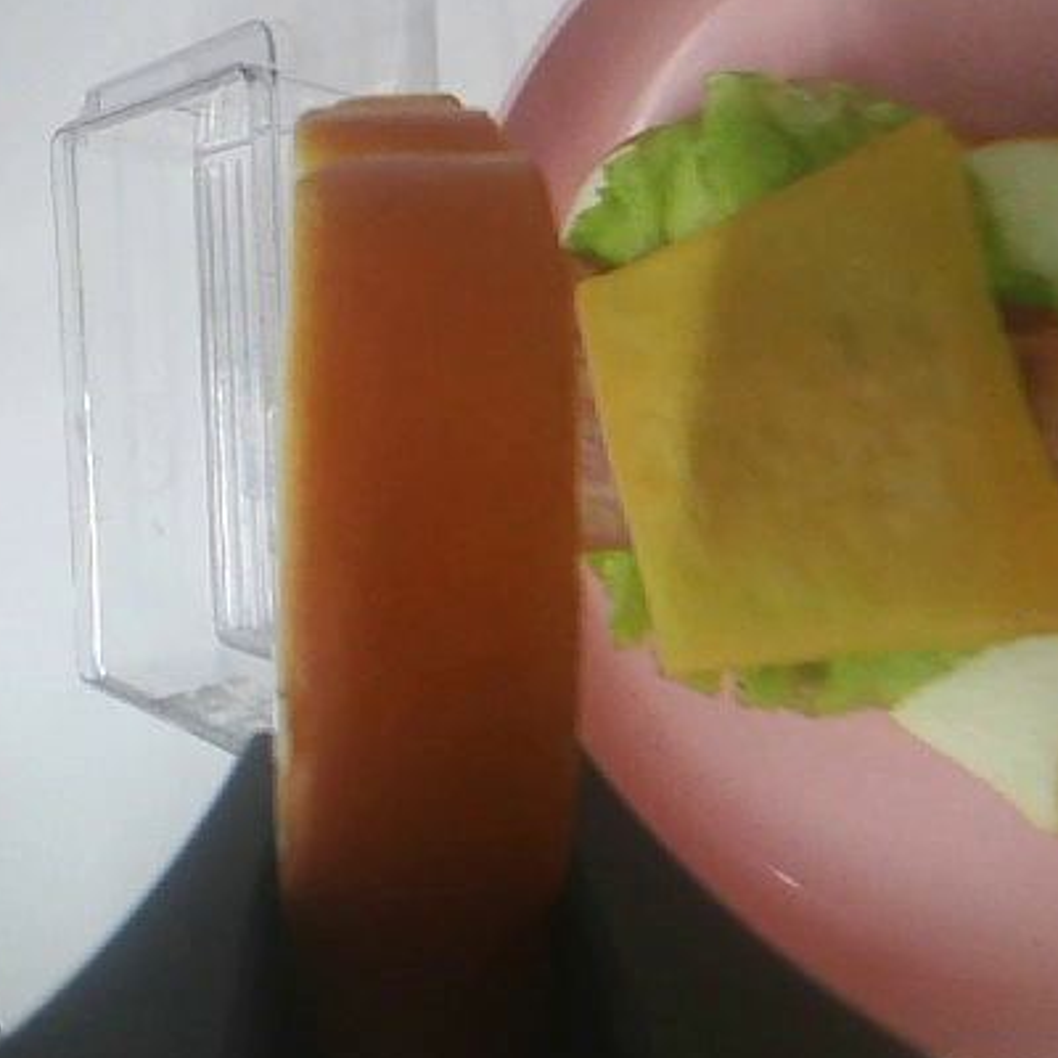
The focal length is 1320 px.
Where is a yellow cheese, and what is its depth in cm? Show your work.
Position in the image: (837, 482)
Edge pixels: (766, 200), (880, 648)
Size in the image = sqrt((880 - 766)**2 + (648 - 200)**2) = 462 px
True size ~ 7.9 cm
Distance from the camera = focal length * true size / size in the image = 1320 * 7.9 / 462 = 22.6 cm
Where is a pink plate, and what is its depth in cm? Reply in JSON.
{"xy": [1019, 948], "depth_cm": 22.7}
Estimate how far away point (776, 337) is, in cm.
23.0
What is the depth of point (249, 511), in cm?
44.1
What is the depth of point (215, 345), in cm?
45.3
